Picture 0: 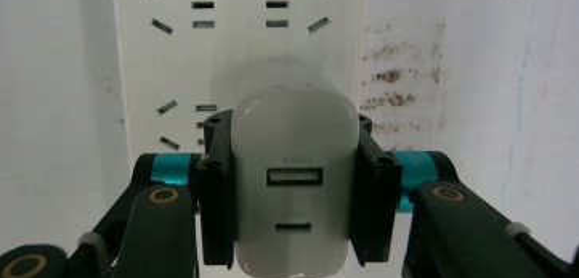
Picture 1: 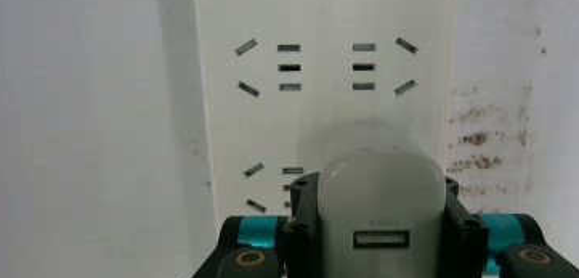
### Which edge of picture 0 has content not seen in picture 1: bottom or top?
Bottom.

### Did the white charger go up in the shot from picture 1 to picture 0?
Yes.

